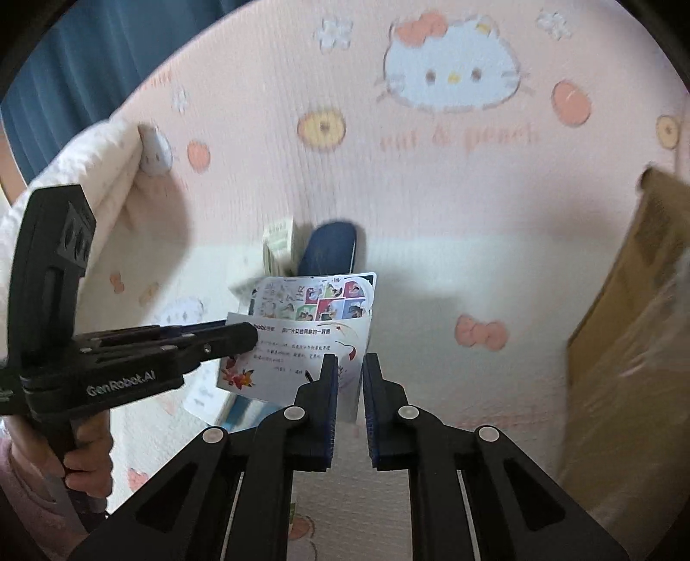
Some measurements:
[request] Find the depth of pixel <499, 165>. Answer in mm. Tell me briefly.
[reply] The camera is separated from pixel <499, 165> by 265 mm.
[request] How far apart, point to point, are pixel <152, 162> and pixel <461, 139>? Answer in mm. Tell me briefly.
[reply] The vector from pixel <152, 162> to pixel <461, 139> has a length of 583 mm.
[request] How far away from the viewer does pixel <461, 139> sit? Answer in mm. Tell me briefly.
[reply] Along the camera's viewing axis, pixel <461, 139> is 270 mm out.
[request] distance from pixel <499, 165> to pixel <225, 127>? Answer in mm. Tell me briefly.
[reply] distance from pixel <499, 165> to pixel <225, 127> is roughly 405 mm
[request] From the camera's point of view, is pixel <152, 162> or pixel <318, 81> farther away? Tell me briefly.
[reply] Out of pixel <318, 81> and pixel <152, 162>, the one further from the camera is pixel <152, 162>.
